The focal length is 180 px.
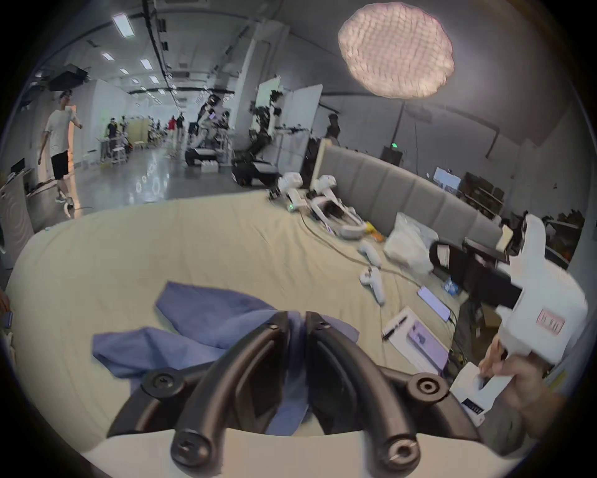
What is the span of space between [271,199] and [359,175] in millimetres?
506

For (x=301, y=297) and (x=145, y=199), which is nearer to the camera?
(x=301, y=297)

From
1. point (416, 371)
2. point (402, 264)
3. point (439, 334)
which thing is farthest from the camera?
point (402, 264)

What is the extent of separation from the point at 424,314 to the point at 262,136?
2.69 meters

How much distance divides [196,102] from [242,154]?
4318 mm

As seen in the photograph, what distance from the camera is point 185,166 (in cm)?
309.4

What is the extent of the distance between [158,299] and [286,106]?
3.71m

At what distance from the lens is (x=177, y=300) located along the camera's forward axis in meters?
0.32

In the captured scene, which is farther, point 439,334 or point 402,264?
point 402,264

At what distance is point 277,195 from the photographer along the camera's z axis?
0.94 metres

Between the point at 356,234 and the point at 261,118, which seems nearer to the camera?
the point at 356,234

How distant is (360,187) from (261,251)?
0.67m

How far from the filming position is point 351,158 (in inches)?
36.41

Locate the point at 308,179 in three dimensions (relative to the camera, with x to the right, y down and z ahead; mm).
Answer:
(170, -1035, 2904)

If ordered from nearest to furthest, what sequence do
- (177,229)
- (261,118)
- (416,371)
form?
(416,371)
(177,229)
(261,118)

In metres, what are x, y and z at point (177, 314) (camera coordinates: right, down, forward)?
(-0.251, 0.156, 0.288)

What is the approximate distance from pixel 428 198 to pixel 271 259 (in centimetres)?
71.5

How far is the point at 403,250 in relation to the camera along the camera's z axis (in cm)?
65.5

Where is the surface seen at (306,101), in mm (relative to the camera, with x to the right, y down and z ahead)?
(126, -2240, 2295)

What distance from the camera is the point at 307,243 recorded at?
0.64m

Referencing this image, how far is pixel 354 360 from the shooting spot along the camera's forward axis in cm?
5.9

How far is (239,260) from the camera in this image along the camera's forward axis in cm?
48.5

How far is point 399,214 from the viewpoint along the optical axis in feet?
2.44
